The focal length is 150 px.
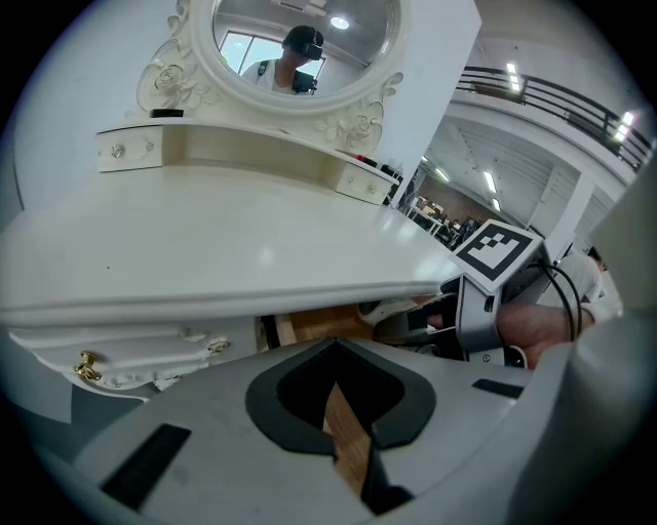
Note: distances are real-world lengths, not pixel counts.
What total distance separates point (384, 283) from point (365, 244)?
67 millimetres

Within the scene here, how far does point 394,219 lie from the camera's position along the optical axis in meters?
0.381

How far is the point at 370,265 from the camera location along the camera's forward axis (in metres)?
0.162

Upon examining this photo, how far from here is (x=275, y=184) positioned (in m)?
0.265

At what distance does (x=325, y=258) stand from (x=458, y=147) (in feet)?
14.294

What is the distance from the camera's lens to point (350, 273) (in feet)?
0.452

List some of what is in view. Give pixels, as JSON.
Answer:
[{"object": "thin wooden strip", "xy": [347, 436]}]

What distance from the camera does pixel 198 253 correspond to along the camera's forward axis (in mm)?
90

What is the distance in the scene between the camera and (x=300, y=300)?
0.331ft

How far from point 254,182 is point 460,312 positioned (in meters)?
0.324

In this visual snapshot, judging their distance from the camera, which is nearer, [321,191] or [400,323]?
[400,323]

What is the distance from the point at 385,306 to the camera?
0.656 feet

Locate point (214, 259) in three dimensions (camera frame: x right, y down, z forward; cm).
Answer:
(-8.0, -0.2, 9.2)

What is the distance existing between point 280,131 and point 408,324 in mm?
364

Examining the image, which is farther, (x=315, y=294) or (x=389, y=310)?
(x=389, y=310)

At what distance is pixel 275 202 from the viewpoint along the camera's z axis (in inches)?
7.79

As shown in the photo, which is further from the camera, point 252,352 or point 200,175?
point 200,175

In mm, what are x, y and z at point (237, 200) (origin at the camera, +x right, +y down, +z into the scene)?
(-115, -77, 167)
